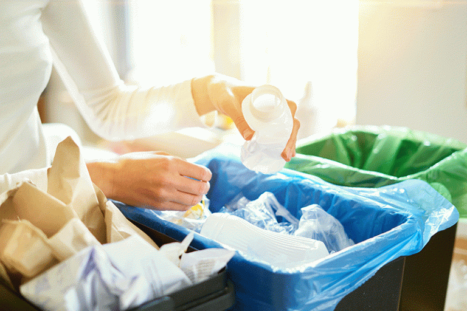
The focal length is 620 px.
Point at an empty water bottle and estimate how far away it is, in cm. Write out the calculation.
Position in the image: (266, 129)
Endpoints: (264, 173), (268, 85)
Span in the image = sqrt((268 - 264)^2 + (173 - 85)^2) = 88 px
Physical span: about 12.4 cm
Distance = focal length * physical span / span in the image = 620 * 12.4 / 88 = 87.4 cm
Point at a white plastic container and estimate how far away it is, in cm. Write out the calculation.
Position in the image: (262, 242)
Endpoints: (204, 225), (325, 256)
Span in the image = sqrt((325 - 204)^2 + (256 - 225)^2) = 125 px
Physical span: about 16.4 cm
Distance = focal length * physical span / span in the image = 620 * 16.4 / 125 = 81.3 cm
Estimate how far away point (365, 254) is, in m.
0.731
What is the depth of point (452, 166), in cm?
105.5
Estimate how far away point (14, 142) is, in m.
1.021
